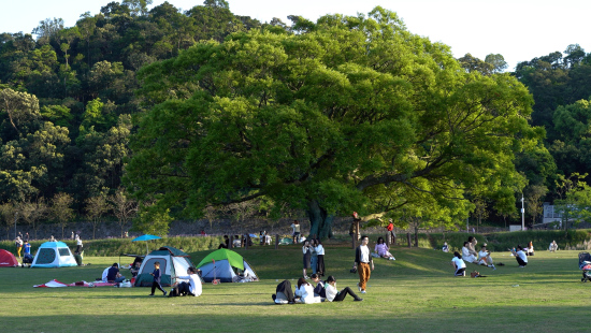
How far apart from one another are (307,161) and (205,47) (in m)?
8.80

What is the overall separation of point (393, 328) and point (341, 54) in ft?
76.8

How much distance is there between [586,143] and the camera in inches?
3168

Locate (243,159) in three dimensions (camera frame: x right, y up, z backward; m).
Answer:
(-2.43, 0.33, -31.09)

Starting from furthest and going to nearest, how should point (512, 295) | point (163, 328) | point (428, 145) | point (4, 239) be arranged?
point (4, 239), point (428, 145), point (512, 295), point (163, 328)

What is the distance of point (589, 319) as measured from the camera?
13628 mm

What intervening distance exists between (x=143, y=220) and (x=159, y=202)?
50.5 inches

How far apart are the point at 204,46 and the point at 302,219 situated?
41.8 metres

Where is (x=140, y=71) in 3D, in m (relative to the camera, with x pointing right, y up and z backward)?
(-8.51, 5.22, -36.44)

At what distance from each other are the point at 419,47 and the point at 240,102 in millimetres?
11806

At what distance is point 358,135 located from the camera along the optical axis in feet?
101

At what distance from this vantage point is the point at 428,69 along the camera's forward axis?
3288 centimetres

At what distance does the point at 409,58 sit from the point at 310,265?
1196 centimetres

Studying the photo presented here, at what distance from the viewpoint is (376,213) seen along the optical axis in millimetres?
38569

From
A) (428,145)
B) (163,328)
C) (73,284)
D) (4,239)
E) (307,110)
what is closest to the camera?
(163,328)

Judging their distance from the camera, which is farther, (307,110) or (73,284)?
(307,110)

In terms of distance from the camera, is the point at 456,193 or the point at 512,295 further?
the point at 456,193

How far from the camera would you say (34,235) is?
76859 millimetres

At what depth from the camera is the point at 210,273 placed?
86.4 feet

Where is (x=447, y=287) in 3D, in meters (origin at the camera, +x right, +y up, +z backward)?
(5.04, -4.00, -22.31)

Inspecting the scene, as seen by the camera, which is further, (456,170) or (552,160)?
(552,160)

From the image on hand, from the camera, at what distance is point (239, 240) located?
46567 millimetres

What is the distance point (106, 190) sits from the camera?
78150 millimetres
